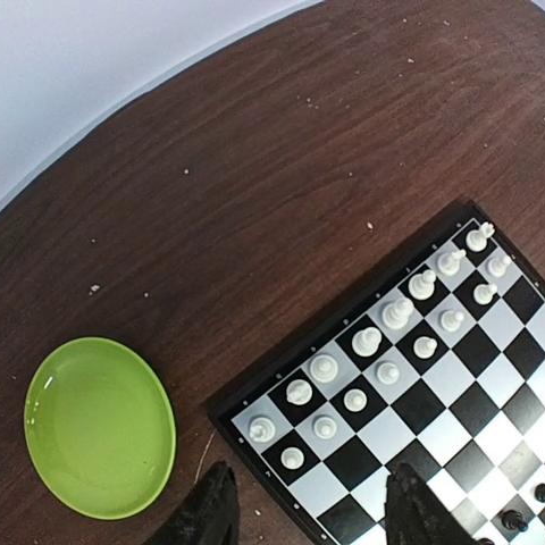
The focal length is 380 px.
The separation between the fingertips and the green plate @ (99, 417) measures 26.0 cm.
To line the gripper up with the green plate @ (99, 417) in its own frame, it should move 17.7 cm to the left and 12.8 cm down.
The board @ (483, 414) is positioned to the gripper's right.
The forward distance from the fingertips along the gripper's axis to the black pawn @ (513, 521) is 6.9 cm.
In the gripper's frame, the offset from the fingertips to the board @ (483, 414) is 13.0 cm to the right, 11.0 cm down and 13.3 cm forward.
